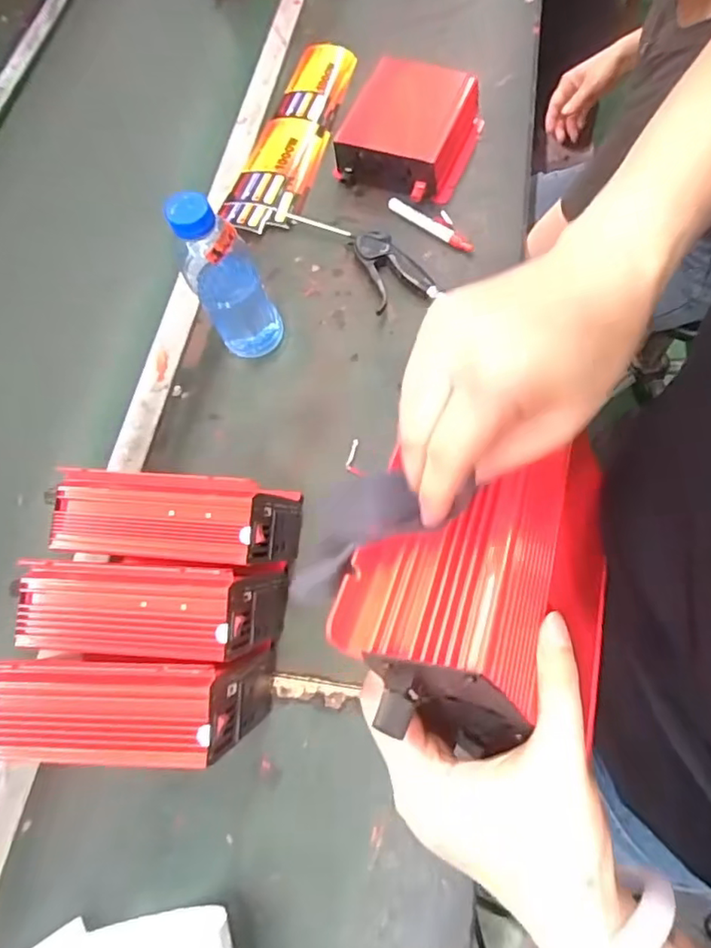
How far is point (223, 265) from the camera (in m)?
0.58
